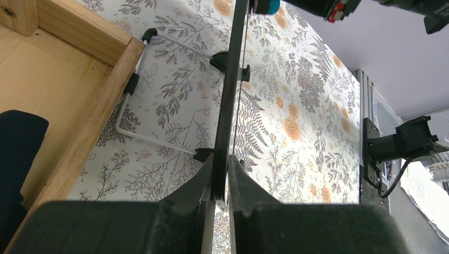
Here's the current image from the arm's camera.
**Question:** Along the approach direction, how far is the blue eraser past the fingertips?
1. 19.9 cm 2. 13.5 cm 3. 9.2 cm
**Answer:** 1.

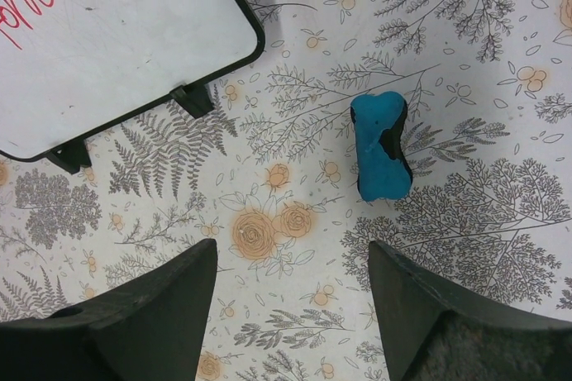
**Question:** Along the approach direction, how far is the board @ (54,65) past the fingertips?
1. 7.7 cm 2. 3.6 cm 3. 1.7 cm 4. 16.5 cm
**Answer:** 4.

